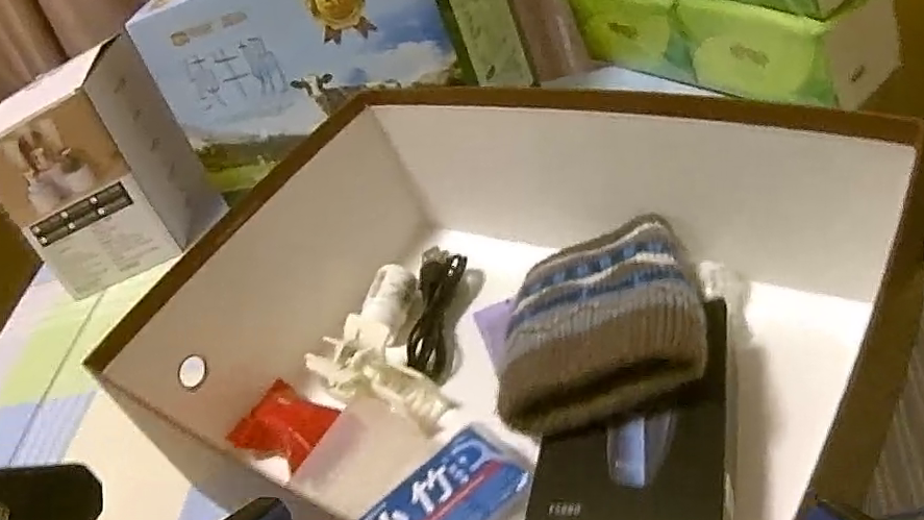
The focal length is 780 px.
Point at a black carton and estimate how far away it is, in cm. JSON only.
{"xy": [629, 502], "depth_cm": 29.4}
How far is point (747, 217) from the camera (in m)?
0.385
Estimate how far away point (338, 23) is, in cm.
49.9
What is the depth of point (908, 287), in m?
0.288
